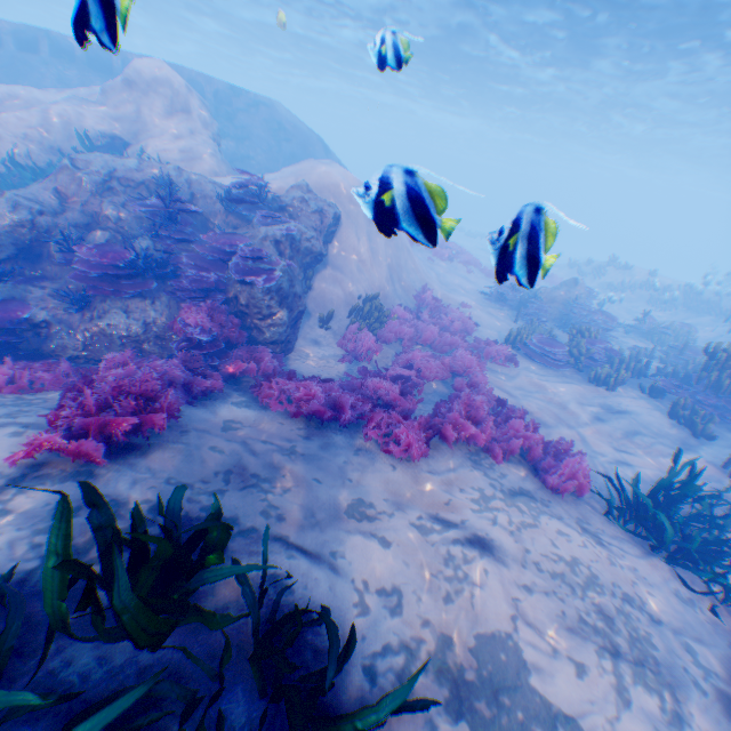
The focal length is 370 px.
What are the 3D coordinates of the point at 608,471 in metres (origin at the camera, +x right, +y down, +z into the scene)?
(4.96, 2.16, 7.46)

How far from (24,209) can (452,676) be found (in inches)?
396

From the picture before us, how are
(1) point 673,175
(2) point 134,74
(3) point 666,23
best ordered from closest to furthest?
(2) point 134,74
(3) point 666,23
(1) point 673,175

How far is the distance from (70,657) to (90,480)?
5.02 feet

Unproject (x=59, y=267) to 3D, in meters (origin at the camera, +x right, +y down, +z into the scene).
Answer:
(-6.06, -1.94, 7.25)

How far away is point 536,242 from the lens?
2.56 meters

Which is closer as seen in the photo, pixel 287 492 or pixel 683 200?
pixel 287 492

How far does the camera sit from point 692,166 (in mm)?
43219

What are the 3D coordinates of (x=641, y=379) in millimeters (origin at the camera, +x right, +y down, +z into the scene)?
(9033, 468, 11969)

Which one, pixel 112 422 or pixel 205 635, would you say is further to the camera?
pixel 112 422

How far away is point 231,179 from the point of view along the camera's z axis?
36.4 ft

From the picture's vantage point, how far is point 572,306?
52.5 ft

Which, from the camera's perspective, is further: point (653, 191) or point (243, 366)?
point (653, 191)

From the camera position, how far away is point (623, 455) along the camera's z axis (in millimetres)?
8094

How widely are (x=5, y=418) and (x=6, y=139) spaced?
37.2ft

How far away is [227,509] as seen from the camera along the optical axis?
11.8ft

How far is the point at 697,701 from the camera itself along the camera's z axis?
3.59m

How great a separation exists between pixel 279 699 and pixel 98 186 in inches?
398

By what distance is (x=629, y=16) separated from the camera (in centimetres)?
1659

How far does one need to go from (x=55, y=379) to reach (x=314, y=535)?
471 centimetres

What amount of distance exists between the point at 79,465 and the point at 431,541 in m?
3.78

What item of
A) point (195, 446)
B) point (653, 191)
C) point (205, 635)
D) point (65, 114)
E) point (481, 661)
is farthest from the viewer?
point (653, 191)

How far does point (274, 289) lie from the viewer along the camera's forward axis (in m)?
7.48
